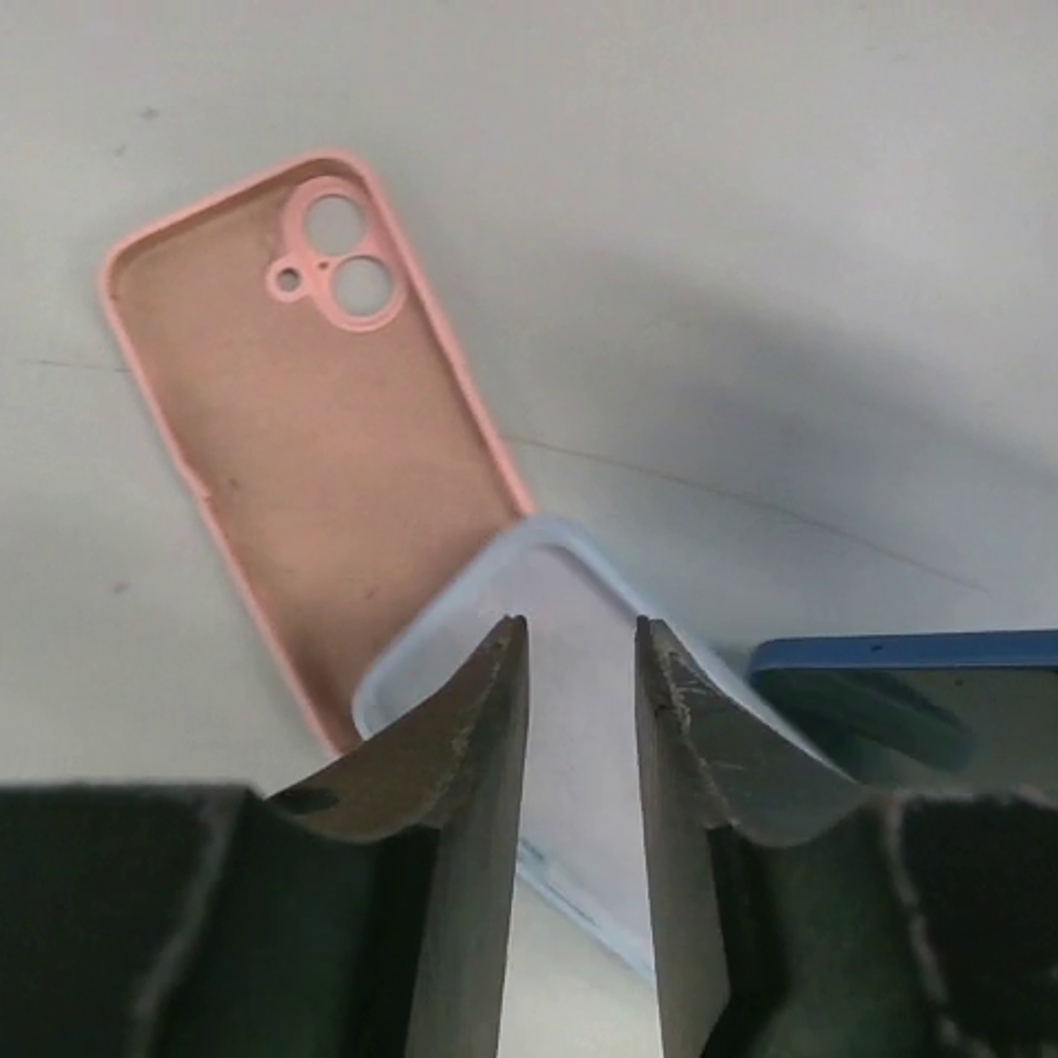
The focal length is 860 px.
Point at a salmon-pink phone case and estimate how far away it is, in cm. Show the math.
Pixel: (322, 417)
Edges: (213, 198), (418, 608)
Size in the image = √((418 - 213)² + (608 - 198)²) = 458 px
Physical size ≈ 11.6 cm
Distance from the camera = focal length × physical size / size in the image = 860 × 11.6 / 458 = 21.8 cm
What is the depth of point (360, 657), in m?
0.226
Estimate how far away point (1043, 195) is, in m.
0.231
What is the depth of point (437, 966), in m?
0.067
